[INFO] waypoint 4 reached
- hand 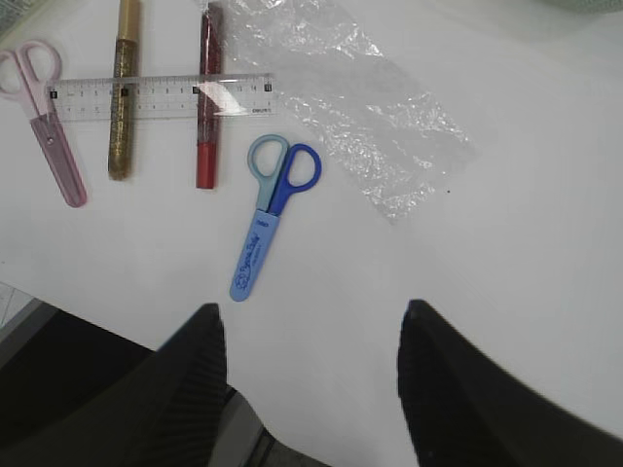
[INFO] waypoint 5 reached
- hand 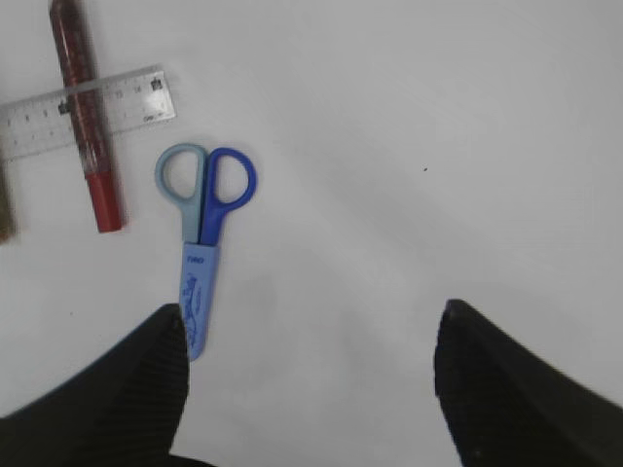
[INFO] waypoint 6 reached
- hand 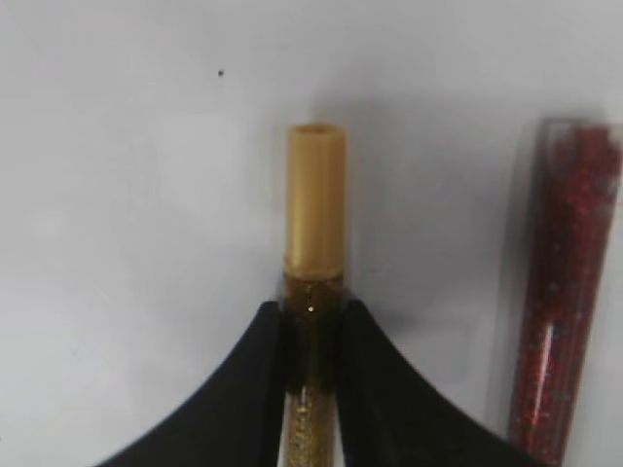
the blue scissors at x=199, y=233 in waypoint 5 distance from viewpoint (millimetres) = 261
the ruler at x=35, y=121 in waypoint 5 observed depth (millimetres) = 259
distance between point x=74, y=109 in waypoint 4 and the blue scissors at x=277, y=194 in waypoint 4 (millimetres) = 161
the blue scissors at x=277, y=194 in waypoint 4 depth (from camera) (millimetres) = 341
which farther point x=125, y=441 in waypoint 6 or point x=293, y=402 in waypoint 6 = point x=125, y=441 in waypoint 6
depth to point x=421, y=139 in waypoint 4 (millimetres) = 340
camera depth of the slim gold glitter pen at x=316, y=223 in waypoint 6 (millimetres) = 100
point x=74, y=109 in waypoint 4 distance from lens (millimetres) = 350
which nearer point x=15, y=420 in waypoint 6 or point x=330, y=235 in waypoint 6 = point x=330, y=235 in waypoint 6
